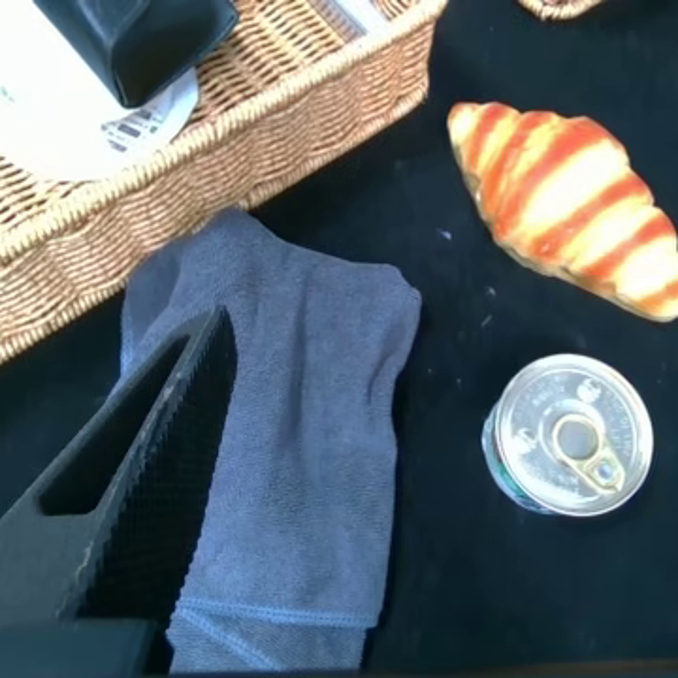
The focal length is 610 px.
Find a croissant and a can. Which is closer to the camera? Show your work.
Croissant: pixel (562, 194), depth: about 28.3 cm
Can: pixel (565, 439), depth: about 24.9 cm
Comparison: 24.9 < 28.3
Answer: can
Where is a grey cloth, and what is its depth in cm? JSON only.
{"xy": [281, 596], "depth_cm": 23.6}
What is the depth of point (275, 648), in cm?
23.4
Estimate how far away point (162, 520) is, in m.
0.09
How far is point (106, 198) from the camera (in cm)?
23.1
